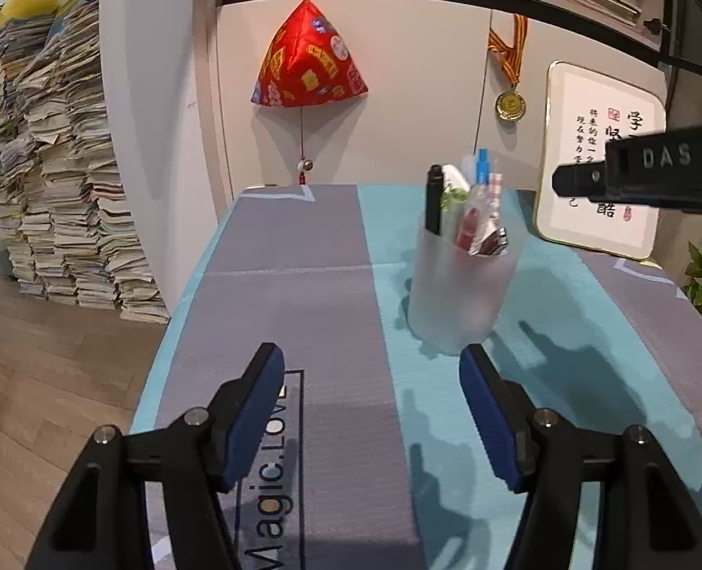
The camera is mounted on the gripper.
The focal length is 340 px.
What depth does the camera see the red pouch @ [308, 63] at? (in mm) 405mm
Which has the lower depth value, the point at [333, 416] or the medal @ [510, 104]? the point at [333, 416]
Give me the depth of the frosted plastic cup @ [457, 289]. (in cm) 21cm
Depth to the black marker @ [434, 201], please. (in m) 0.18m
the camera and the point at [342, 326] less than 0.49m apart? yes
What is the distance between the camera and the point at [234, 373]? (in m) 0.23m
